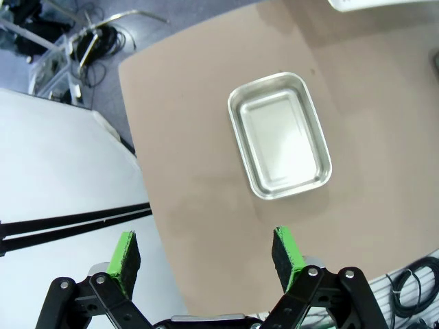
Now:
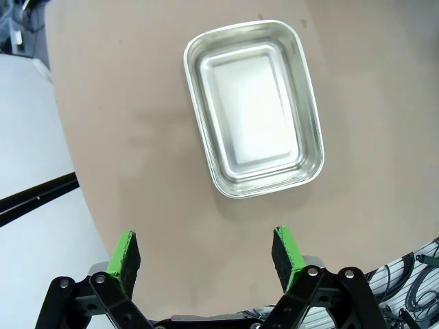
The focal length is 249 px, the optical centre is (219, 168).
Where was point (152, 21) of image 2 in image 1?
[204, 80]
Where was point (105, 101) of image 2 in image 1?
[172, 137]
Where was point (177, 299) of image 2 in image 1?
[223, 299]
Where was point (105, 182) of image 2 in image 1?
[171, 198]
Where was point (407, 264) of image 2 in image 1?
[437, 275]
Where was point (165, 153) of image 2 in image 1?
[217, 174]
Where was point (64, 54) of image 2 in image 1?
[138, 103]
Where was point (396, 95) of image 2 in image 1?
[392, 115]
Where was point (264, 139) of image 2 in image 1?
[289, 160]
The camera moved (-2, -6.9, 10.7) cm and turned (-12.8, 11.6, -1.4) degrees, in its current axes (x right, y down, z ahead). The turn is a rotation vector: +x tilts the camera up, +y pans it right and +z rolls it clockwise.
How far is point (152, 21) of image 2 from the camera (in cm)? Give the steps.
In image 1: (204, 80)
Lens distortion: too large to triangulate
Depth ≈ 28.6 cm
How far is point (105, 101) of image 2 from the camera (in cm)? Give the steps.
In image 1: (172, 137)
Lens distortion: too large to triangulate
Depth ≈ 31.2 cm
